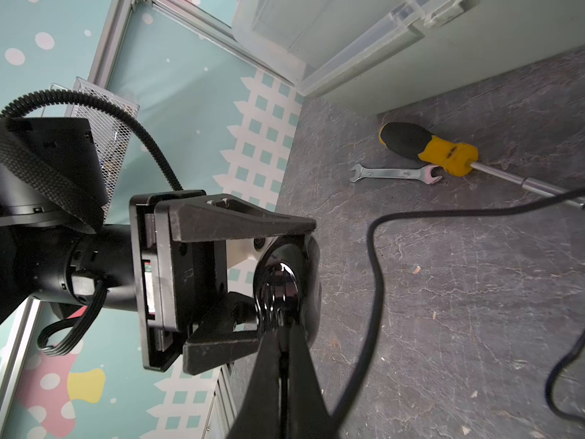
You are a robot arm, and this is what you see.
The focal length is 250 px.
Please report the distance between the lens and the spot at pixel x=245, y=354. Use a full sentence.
The distance between the camera and the spot at pixel x=245, y=354 comes out to 14.4 cm.

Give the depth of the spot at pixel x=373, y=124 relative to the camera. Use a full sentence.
Seen from the camera, the spot at pixel x=373, y=124 lies at a depth of 35.6 cm.

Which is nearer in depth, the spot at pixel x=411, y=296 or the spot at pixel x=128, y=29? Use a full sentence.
Weighing the spot at pixel x=411, y=296 against the spot at pixel x=128, y=29 for camera distance, the nearer is the spot at pixel x=411, y=296.

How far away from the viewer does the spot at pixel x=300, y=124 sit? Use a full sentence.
The picture puts the spot at pixel x=300, y=124 at a depth of 58.8 cm.

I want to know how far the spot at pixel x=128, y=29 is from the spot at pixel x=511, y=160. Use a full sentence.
The spot at pixel x=511, y=160 lies at a distance from the spot at pixel x=128, y=29 of about 68.6 cm.

